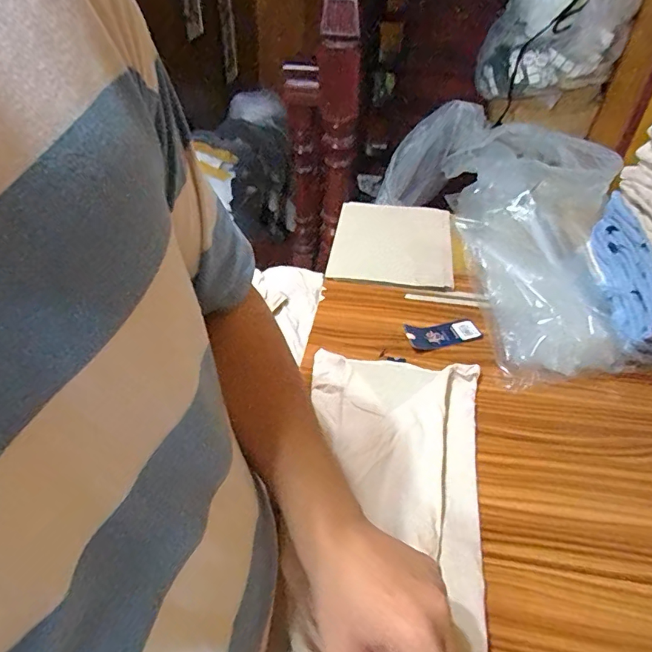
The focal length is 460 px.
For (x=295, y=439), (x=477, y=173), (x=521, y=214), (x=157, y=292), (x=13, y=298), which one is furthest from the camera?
(x=477, y=173)

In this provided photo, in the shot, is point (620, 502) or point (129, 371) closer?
point (129, 371)

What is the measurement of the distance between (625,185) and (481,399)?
39.8 centimetres

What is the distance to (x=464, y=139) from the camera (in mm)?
1671

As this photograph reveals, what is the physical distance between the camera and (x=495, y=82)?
1670mm

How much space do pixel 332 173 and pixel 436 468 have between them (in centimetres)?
161.8

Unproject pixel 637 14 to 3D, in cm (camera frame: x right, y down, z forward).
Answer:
(90.7, -90.9, 135.2)

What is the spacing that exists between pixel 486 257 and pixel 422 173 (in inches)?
47.23

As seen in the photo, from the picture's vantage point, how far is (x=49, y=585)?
0.188 m

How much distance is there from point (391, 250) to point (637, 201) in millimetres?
379

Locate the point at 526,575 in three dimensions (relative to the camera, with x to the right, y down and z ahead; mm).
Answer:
(193, 240, 446)

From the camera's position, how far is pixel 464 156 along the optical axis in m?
1.687

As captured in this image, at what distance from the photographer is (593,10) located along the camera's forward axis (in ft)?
4.517

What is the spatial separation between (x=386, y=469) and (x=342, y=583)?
203 mm

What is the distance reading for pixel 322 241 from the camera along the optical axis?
195.3 centimetres

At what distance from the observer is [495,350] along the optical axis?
65.9 centimetres

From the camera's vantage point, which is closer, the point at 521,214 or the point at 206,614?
the point at 206,614

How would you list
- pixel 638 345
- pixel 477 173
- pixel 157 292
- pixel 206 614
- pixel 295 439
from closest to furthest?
pixel 157 292, pixel 206 614, pixel 295 439, pixel 638 345, pixel 477 173

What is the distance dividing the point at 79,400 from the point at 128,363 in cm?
2.6

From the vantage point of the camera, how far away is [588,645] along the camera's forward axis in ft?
1.323

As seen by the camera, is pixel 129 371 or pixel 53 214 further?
pixel 129 371

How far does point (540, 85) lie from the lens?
5.087 ft

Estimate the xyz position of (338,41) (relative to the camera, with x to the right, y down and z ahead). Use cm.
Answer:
(3.9, -88.7, 144.5)
